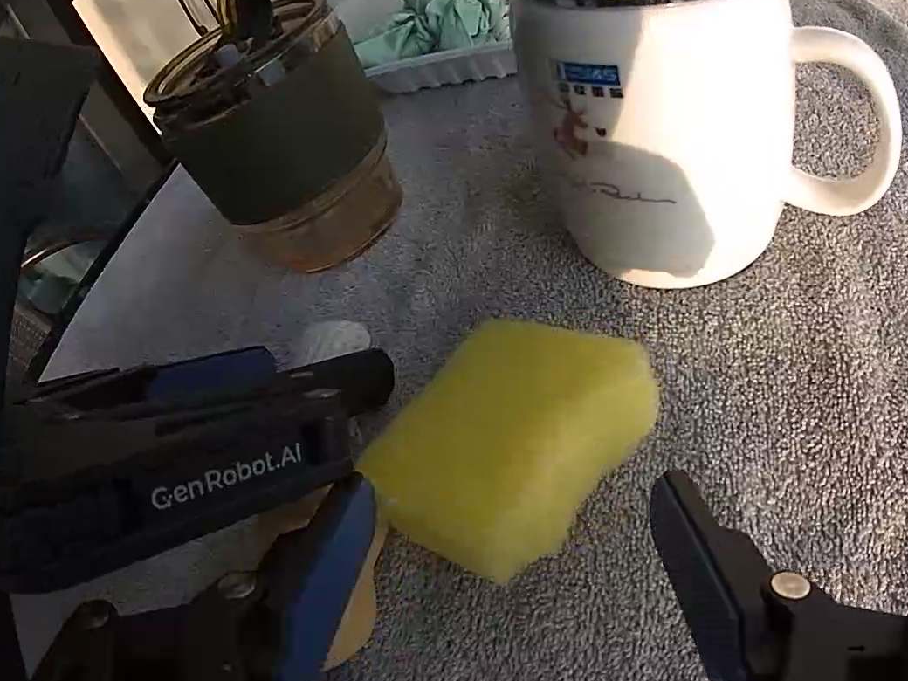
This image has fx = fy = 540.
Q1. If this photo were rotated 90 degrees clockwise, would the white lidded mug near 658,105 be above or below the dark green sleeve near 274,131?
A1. Below

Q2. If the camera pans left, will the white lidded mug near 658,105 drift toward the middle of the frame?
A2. No

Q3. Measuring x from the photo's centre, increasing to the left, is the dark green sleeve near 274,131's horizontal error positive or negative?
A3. Positive

